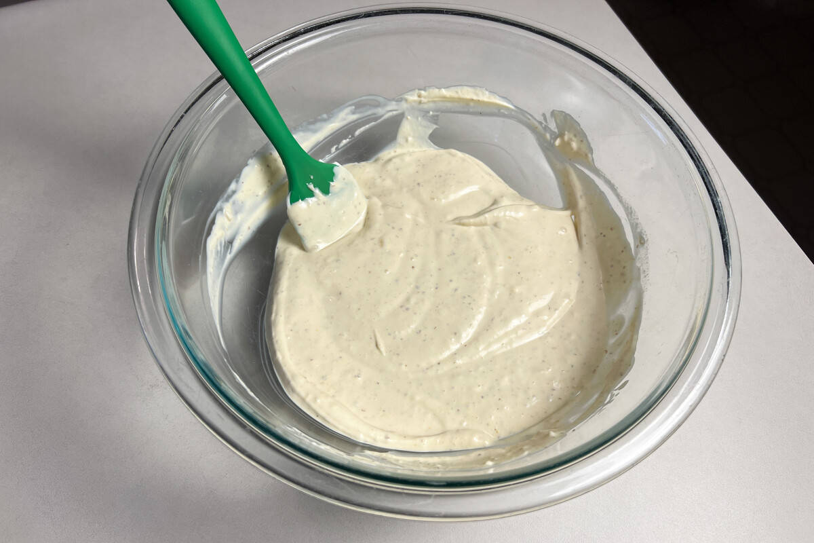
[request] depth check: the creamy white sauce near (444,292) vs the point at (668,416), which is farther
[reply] The creamy white sauce near (444,292)
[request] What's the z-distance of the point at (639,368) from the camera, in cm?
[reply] 36.9 centimetres
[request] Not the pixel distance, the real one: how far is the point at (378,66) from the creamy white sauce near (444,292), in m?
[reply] 0.113 metres
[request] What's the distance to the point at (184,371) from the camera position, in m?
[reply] 0.349 metres
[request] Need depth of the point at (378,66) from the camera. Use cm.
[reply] 43.3 centimetres
